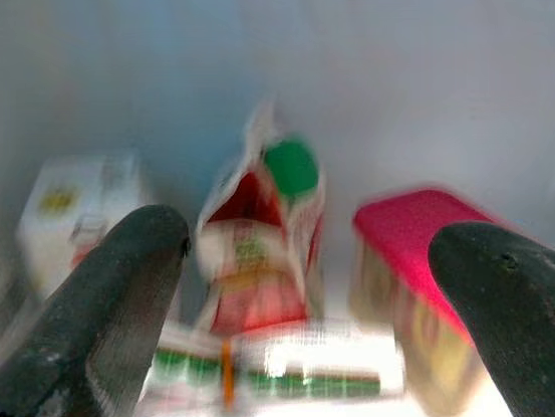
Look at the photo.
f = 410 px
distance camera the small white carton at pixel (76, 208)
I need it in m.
0.149
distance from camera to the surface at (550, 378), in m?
0.064
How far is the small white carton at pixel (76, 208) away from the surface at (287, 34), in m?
0.118
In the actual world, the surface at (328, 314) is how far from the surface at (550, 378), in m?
0.140
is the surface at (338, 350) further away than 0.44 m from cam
Nope.
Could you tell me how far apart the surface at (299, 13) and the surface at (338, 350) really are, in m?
0.151
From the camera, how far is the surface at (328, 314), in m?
0.201
